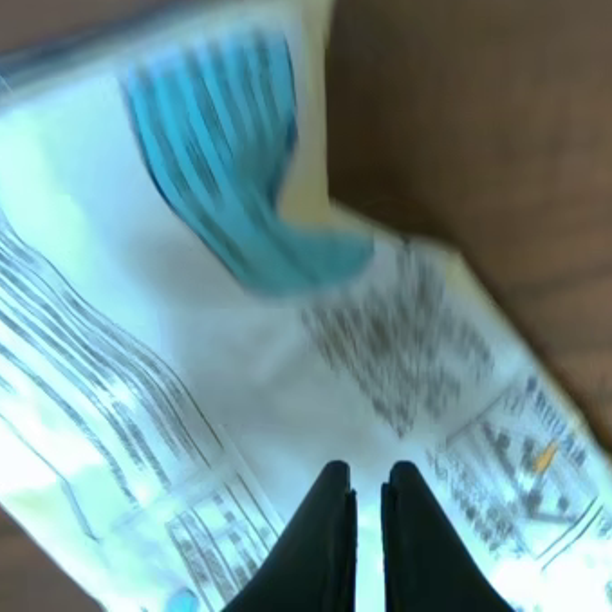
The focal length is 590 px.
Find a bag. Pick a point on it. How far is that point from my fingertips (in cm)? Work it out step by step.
Where the fingertips would meet: pixel (358, 495), depth ~ 9.5 cm
Bag: pixel (168, 333), depth ~ 15.4 cm
Ahead = object depth - fingertip depth = 15.4 - 9.5 = 5.9 cm
Right of the fingertips ~ -5.0 cm
Down from the fingertips ~ -2.2 cm
Distance = sqrt(ahead**2 + right**2 + down**2) = sqrt(5.9**2 + (-5.0)**2 + (-2.2)**2) = 8.0 cm
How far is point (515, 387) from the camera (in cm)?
16.3
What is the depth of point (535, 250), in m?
0.173
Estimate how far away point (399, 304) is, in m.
0.159
